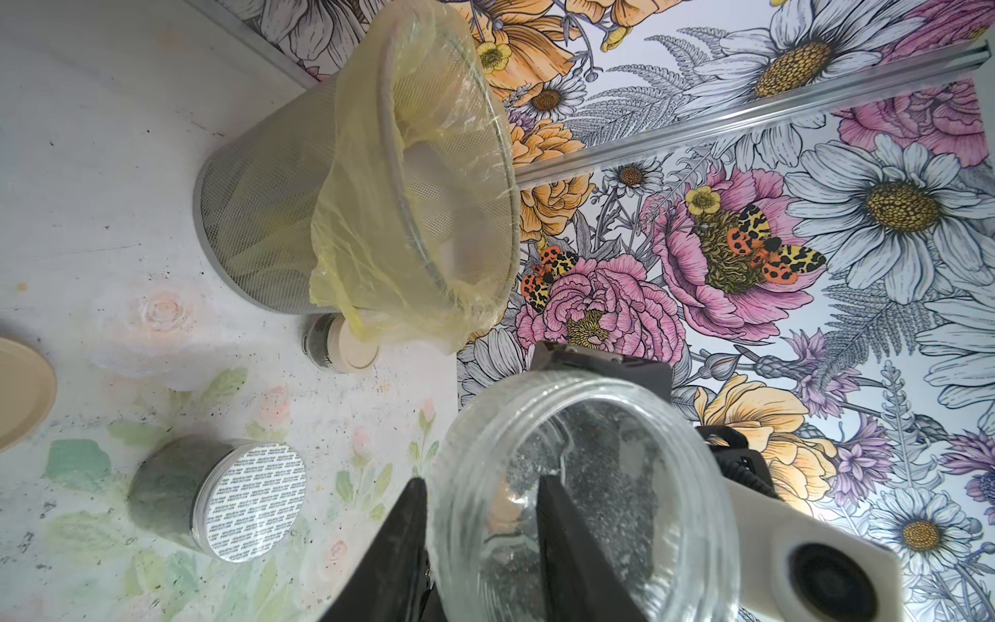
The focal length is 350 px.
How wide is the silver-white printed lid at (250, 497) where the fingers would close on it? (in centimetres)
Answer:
About 8.2 centimetres
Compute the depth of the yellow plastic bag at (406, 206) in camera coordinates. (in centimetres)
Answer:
About 23.5 centimetres
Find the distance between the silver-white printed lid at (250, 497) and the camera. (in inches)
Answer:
About 10.9 inches
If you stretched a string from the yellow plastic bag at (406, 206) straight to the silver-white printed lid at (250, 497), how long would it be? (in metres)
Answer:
About 0.250 metres
